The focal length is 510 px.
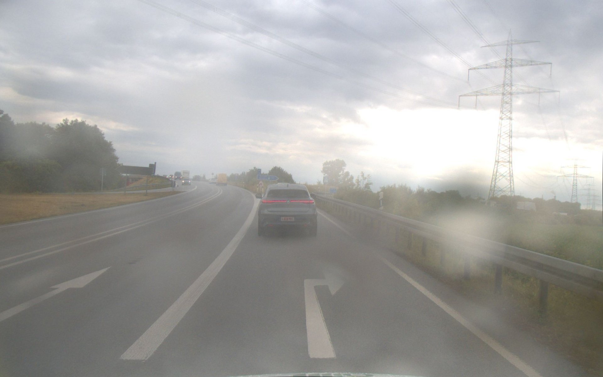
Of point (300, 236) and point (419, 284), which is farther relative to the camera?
point (300, 236)

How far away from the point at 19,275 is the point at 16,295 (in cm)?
198

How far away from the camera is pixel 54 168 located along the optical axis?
229ft

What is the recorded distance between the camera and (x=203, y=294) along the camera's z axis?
7.01m

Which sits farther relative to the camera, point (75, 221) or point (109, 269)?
point (75, 221)

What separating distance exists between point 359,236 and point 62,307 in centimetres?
1000

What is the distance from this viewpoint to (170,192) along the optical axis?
2308 inches

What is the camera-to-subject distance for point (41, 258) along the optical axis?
32.9ft

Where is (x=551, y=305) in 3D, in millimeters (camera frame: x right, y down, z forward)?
(3017, 1405, 6234)

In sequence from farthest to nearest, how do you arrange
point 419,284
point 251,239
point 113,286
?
point 251,239 > point 419,284 > point 113,286

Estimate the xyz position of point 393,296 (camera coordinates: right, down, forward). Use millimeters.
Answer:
(1222, 1476, 7095)

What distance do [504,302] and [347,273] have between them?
2792 mm

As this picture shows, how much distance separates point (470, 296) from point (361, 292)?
150 cm

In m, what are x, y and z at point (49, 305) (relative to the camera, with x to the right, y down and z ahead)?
(-3.18, 1.42, 6.29)

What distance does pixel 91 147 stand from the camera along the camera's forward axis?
7719 centimetres

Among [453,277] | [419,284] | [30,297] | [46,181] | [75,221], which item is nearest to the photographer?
[30,297]

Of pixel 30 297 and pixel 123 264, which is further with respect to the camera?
pixel 123 264

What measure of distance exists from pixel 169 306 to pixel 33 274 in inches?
142

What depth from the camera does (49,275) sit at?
27.3ft

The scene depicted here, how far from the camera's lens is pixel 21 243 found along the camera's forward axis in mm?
12652

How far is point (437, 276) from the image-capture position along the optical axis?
8.91m

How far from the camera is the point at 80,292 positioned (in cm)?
717

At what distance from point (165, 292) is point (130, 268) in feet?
7.57
